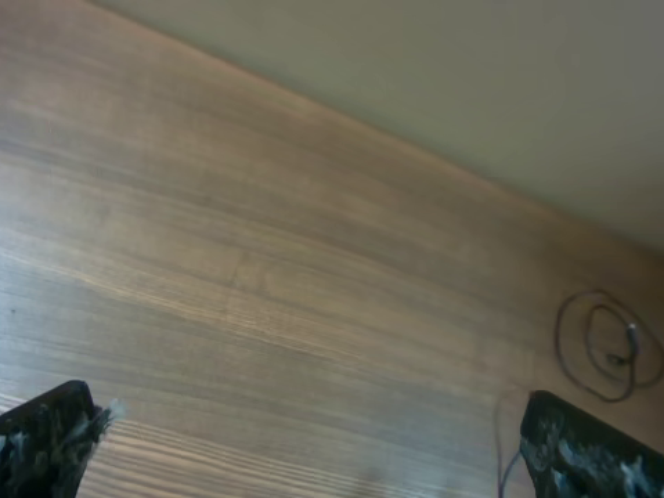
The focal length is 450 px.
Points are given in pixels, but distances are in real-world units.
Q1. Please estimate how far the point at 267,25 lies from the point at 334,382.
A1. Roughly 484 mm

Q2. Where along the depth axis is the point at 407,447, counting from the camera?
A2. Roughly 562 mm

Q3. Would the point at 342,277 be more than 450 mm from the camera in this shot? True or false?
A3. True

